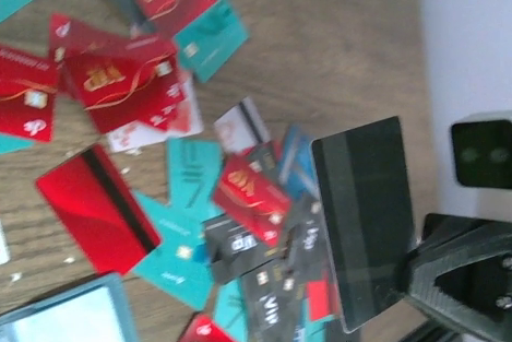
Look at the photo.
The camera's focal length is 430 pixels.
Input: Which horizontal direction in the image must a gripper holding the teal card at pixel 209,42 go to deliver it to the red card at pixel 85,189, right or left?
Output: Left
Input: A guess about which side of the black card at pixel 359,162 the red card at pixel 85,189 is on turned out incorrect. Which side was guessed, right or left?
Output: Right
Input: A robot ignoring depth compares the image sizes of the black card at pixel 359,162 and the teal card at pixel 209,42. Would it overestimate or underestimate the true size of the teal card at pixel 209,42 relative to the black card at pixel 359,162?
Output: Underestimate
